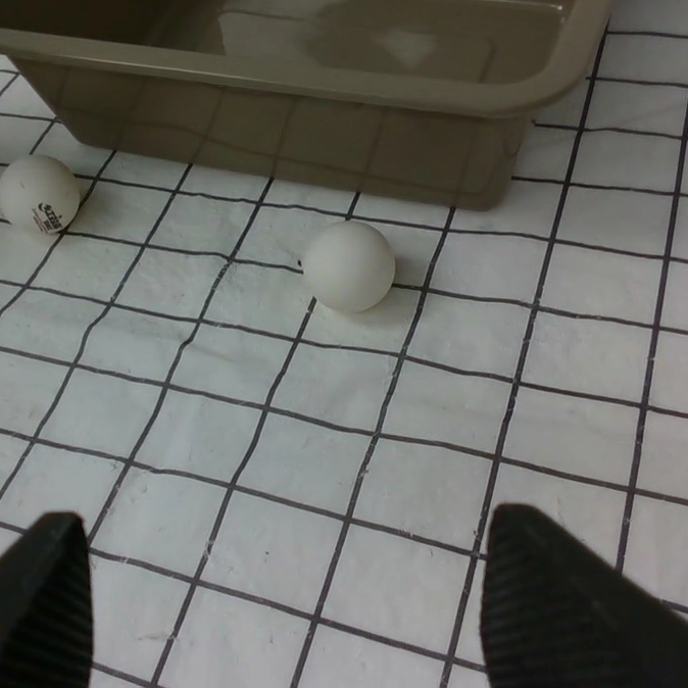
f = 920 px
- Find the true width of the ball at (349, 262). (in cm)
= 3.9
- Please report the distance between the lens and the ball at (349, 262). (in cm)
= 39.0
